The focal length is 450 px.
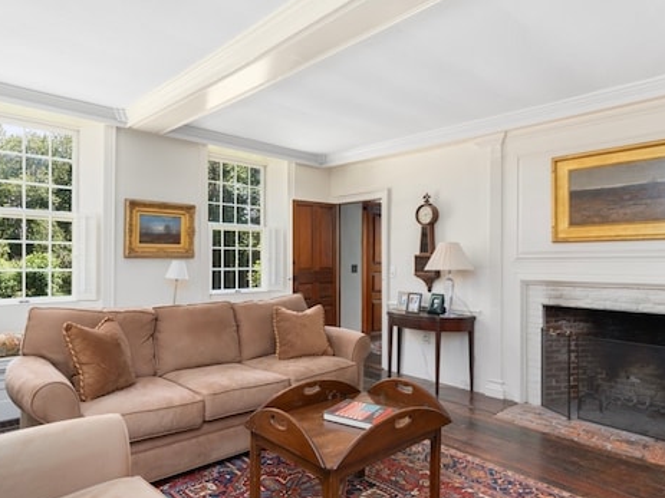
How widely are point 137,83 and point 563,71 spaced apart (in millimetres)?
3053

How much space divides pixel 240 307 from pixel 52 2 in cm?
221

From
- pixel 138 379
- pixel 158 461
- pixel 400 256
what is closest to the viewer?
pixel 158 461

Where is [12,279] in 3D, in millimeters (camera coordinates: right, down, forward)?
(-2776, 264, 3885)

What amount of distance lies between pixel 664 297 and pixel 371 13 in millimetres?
2936

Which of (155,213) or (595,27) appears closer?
(595,27)

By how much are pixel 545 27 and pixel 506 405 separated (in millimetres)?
2909

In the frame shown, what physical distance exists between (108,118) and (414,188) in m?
3.05

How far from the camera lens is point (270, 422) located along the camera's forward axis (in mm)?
1945

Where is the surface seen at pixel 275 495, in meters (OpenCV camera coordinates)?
(-0.30, 1.28, 2.31)

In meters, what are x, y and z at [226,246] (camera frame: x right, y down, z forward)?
(-1.25, -0.03, 5.30)

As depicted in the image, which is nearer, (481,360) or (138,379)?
(138,379)

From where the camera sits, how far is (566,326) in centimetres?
390

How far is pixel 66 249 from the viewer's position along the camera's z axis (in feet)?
13.8

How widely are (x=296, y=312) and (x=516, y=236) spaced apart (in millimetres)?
2082

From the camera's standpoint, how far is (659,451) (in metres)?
2.97

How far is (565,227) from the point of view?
380cm

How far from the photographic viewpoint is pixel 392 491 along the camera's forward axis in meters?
2.37

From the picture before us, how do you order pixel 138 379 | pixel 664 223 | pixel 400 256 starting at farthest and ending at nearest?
pixel 400 256, pixel 664 223, pixel 138 379

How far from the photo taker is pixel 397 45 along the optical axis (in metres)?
2.74

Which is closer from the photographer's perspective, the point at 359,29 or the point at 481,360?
the point at 359,29

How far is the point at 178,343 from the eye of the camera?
10.1ft

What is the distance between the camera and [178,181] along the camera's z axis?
15.1ft
